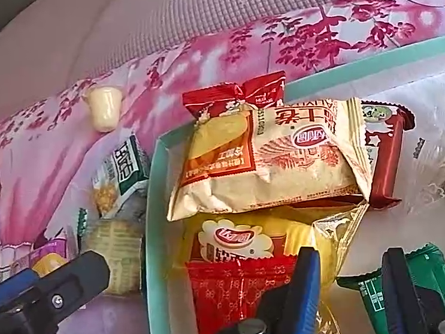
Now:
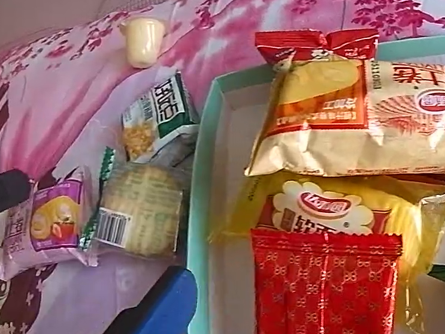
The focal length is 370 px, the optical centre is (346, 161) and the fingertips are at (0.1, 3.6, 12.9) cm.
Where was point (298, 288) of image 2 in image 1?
[223, 307]
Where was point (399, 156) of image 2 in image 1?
[289, 188]
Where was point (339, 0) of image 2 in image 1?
[266, 42]
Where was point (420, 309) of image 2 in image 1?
[331, 317]
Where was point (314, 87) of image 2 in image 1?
[212, 141]
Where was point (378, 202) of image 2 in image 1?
[280, 229]
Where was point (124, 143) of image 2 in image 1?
[96, 202]
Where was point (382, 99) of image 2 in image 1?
[264, 143]
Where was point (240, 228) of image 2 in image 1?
[182, 263]
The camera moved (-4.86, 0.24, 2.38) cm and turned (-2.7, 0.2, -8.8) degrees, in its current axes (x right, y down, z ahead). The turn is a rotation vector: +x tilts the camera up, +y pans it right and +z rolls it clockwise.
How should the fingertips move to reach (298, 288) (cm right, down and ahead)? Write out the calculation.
Same point in image 1: (223, 307)
Lens distortion: too large to triangulate
Depth by eye ~ 13.5 cm
Right of the camera ~ -1.8 cm
Down from the camera ~ 4.8 cm
Offset = (right, down, depth) - fingertips = (-1.8, 4.8, 13.5) - (0.1, 3.6, 12.9) = (-1.9, 1.2, 0.6) cm
Between the fingers? maybe
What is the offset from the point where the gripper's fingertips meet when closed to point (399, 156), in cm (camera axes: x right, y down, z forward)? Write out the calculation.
Same point in image 1: (289, 188)
Lens distortion: small
With the camera's turn undone = (289, 188) rotated by (2.7, -0.2, 8.8) degrees = (286, 161)
Disparity in x = 286 - 399 = -113 px
Pixels from centre = 286 - 346 = -60 px
Depth = (focal length * move right - pixels from centre * move ahead) / disparity = (370 * (-4.86) - (-60) * 2.38) / (-113) = (-1798.2 - (-142.8)) / (-113) = -1655.4 / (-113) = 14.6 cm
Right of the camera = (x - centre x) * depth / focal length = (399 - 346) * 14.6 / 370 = 2.1 cm
Down from the camera = (y - centre y) * depth / focal length = (156 - 161) * 14.6 / 370 = -0.2 cm
Offset = (right, down, depth) - fingertips = (2.1, -0.2, 14.6) - (0.1, 3.6, 12.9) = (2.0, -3.8, 1.7) cm
Between the fingers? no
